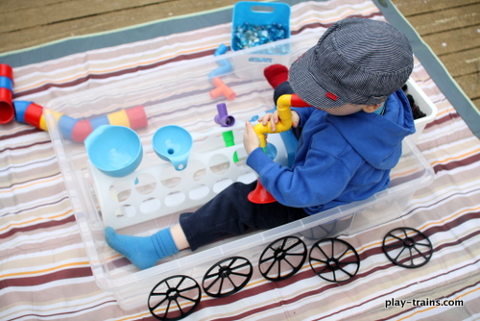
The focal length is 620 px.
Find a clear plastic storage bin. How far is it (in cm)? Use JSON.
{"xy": [201, 169], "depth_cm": 146.2}
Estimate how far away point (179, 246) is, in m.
1.356
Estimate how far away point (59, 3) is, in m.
1.776
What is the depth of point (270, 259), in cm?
136.3
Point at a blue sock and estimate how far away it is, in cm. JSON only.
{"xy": [142, 247], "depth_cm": 133.4}
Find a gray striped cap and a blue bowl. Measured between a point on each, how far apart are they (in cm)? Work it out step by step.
Gray striped cap: pixel (352, 64), depth ≈ 101.2 cm
Blue bowl: pixel (114, 150), depth ≈ 138.1 cm
Offset across the image ≈ 47.9 cm
Depth offset = 138.1 - 101.2 = 36.9 cm
Total distance = √(offset across the image² + depth offset²) = √(47.9² + 36.9²) = 60.5 cm
